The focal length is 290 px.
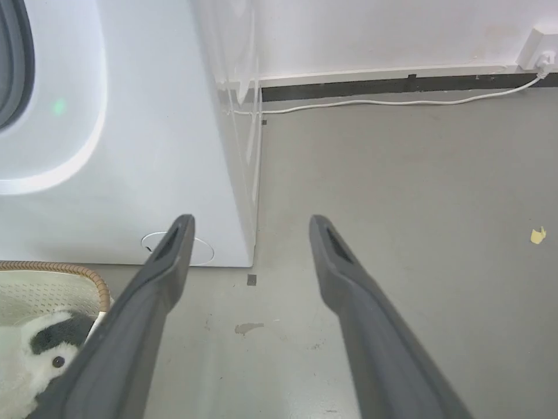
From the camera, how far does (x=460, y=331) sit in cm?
45.5

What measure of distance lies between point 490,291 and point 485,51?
1.960 ft

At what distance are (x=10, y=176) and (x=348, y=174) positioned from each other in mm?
600

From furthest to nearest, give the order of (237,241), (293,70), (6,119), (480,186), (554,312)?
1. (293,70)
2. (480,186)
3. (554,312)
4. (237,241)
5. (6,119)

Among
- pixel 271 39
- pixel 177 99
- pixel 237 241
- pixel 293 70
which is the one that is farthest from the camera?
pixel 293 70

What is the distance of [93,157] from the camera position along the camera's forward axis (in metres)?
0.278

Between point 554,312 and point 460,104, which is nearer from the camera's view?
point 554,312

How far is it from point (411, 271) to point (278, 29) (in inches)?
24.25

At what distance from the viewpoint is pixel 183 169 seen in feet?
0.963

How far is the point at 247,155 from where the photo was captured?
1.426ft

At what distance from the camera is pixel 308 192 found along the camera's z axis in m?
0.626

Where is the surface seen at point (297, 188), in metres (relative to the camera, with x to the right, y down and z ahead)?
(0.038, -0.047, 0.635)

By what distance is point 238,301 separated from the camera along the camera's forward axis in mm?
486

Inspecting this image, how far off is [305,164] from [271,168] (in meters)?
0.079

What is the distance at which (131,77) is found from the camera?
211mm

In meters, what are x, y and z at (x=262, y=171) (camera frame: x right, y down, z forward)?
(-0.040, -0.089, 0.666)

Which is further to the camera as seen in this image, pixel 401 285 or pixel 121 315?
pixel 401 285

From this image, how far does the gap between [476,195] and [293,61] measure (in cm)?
52.6

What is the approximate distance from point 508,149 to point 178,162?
0.735m

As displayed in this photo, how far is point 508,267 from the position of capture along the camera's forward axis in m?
0.515

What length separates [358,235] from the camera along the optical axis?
1.842ft

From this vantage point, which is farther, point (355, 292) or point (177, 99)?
point (177, 99)

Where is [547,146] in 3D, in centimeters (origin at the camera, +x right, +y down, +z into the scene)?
(59.8, -14.1, 68.0)
